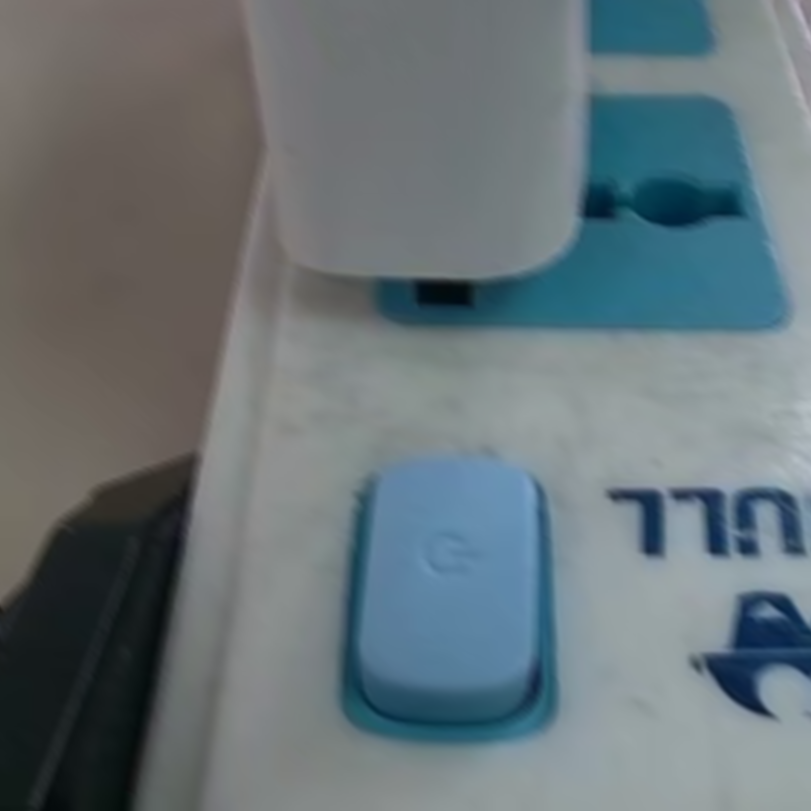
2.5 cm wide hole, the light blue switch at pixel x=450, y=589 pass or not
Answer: yes
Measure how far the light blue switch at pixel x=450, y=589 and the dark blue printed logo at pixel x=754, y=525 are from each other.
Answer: 2.3 cm
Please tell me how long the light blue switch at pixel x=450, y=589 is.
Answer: 1.9 cm
